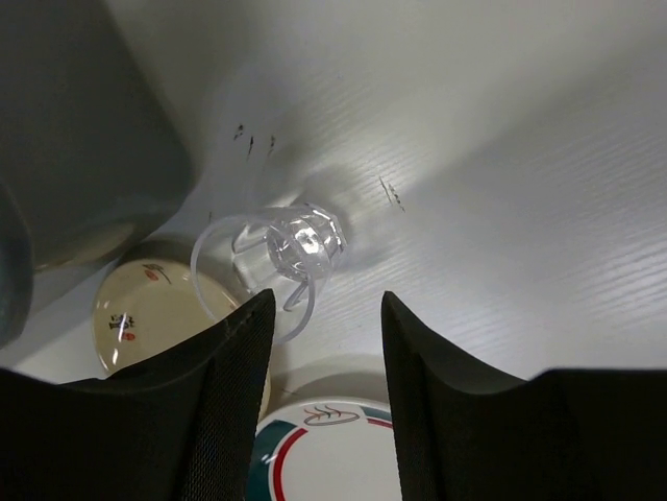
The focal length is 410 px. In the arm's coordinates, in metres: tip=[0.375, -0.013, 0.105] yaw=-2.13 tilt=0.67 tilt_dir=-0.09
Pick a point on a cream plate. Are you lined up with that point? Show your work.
Cream plate: pixel (325, 449)
Going straight down, the gripper lands at: (388, 237)
Gap right in the image ≈ -0.039 m
Gap up in the image ≈ -0.158 m
Image right, in the arm's axes = (cos(yaw), sin(yaw)) = (cos(-2.13), sin(-2.13)) = (-0.531, -0.848)
Image up, in the arm's axes = (-sin(yaw), cos(yaw)) = (0.848, -0.531)
Move = gap right × image right + gap up × image up = -0.039 × (-0.531, -0.848) + (-0.158) × (0.848, -0.531) = (-0.113, 0.117) m
Goal = tip + move = (0.375, -0.013) + (-0.113, 0.117) = (0.262, 0.104) m
Length of the move = √((-0.113)² + 0.117²) = 0.163 m
Lined up (within 0.02 m)? 0.163 ≥ 0.02, so no
